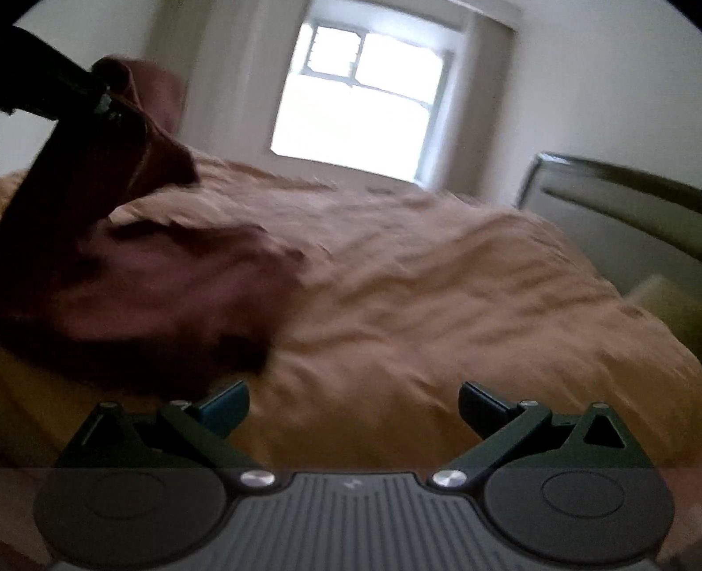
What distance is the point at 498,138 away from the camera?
7.710ft

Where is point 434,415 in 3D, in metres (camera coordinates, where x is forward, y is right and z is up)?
(0.182, 0.051, -0.078)

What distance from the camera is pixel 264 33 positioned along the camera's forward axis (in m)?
2.125

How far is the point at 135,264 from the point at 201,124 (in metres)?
2.700

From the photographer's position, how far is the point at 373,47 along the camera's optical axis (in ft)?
9.271

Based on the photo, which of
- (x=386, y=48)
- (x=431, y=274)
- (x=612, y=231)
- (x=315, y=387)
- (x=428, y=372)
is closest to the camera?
(x=315, y=387)

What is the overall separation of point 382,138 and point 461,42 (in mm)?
1363

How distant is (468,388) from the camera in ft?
0.386

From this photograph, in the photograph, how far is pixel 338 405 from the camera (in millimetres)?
182

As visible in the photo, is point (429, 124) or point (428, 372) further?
point (429, 124)

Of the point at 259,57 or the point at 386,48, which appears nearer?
the point at 259,57

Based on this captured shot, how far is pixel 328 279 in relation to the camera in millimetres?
349

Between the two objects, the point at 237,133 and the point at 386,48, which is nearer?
the point at 237,133

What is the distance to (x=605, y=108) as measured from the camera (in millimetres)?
1138

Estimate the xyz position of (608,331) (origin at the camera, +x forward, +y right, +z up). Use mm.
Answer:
(312, 321, -53)

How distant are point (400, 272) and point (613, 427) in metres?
0.336

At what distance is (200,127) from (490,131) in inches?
98.98

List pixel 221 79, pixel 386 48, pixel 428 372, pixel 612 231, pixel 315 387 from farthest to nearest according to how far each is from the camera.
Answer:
pixel 386 48
pixel 221 79
pixel 612 231
pixel 428 372
pixel 315 387

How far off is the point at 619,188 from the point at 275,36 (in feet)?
8.974

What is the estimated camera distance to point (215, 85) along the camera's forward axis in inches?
87.17

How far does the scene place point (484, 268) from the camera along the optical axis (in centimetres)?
47.1

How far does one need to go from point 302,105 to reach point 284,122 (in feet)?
1.044

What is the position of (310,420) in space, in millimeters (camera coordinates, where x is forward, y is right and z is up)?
(171, -23, -75)
